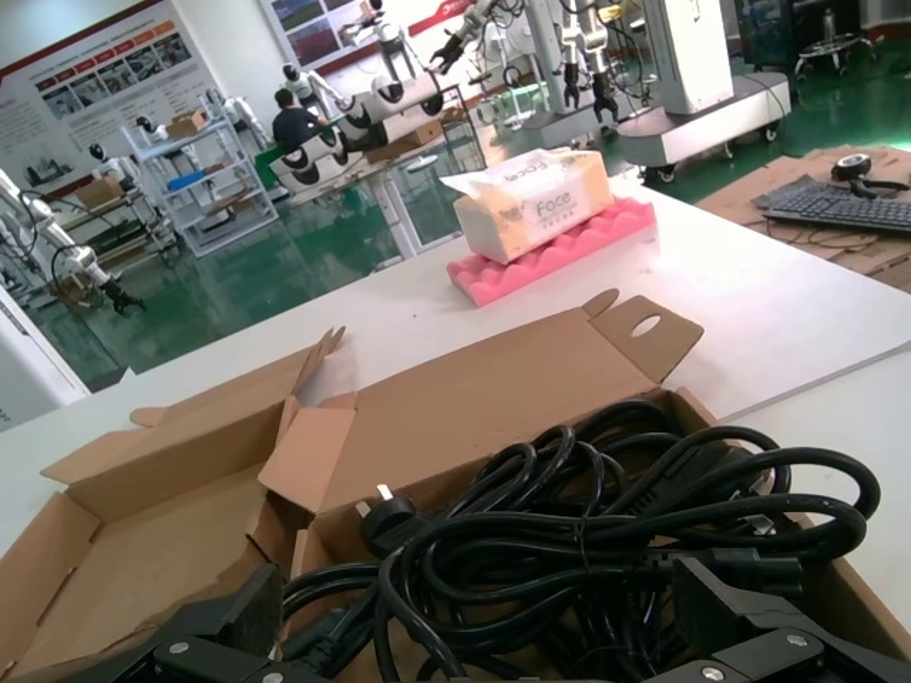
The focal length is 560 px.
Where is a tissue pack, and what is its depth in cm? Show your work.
Pixel: (530, 198)
Edges: (460, 224), (606, 180)
Span in pixels = sqrt((606 - 460)^2 + (224 - 180)^2) = 152 px
True span: about 17.4 cm
Distance = focal length * true span / span in pixels = 560 * 17.4 / 152 = 64.1 cm
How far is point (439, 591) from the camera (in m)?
0.243
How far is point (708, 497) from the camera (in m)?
0.229
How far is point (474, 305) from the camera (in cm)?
63.4
